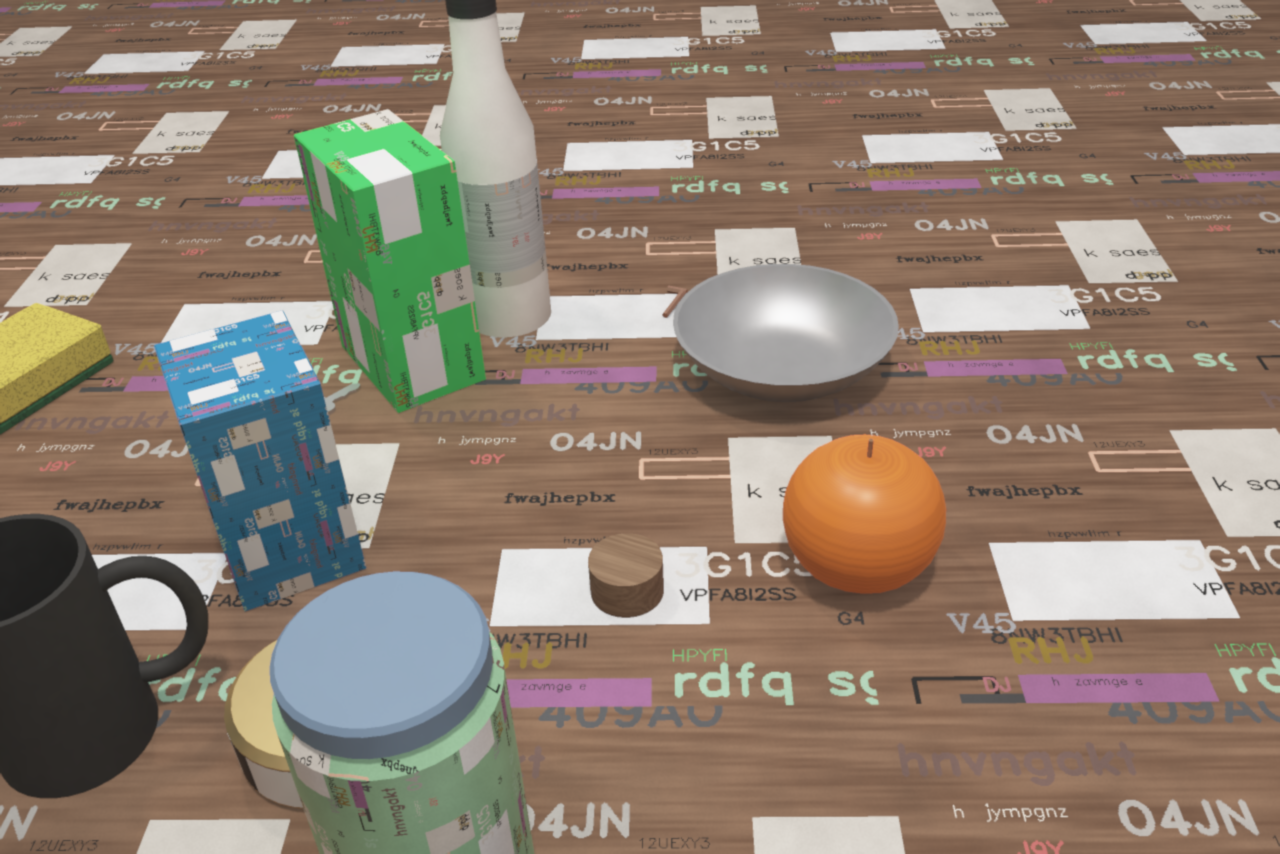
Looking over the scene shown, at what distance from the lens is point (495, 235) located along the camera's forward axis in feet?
2.514

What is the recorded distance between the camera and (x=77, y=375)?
0.786 metres

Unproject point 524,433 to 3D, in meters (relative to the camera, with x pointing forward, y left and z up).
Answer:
(0.728, 0.071, -0.004)

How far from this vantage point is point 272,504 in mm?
587

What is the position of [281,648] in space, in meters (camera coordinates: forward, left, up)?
(0.402, 0.122, -0.076)

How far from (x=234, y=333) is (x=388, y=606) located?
0.244m

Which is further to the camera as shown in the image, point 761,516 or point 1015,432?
point 1015,432

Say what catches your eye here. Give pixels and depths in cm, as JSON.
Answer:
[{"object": "bowl", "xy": [785, 330], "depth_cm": 79.9}, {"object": "hex key", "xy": [675, 300], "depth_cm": 83.6}]

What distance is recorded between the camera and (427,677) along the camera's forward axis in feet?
1.279

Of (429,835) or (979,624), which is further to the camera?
(979,624)

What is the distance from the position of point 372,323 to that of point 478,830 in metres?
0.380

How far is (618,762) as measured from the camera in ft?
1.749

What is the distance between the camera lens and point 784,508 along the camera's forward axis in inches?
23.60

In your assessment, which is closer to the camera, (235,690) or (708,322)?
(235,690)

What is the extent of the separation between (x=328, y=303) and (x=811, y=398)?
1.206ft

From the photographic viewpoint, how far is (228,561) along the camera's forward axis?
0.593m

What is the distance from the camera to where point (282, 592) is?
0.620 meters

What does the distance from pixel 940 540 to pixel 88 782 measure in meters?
0.414
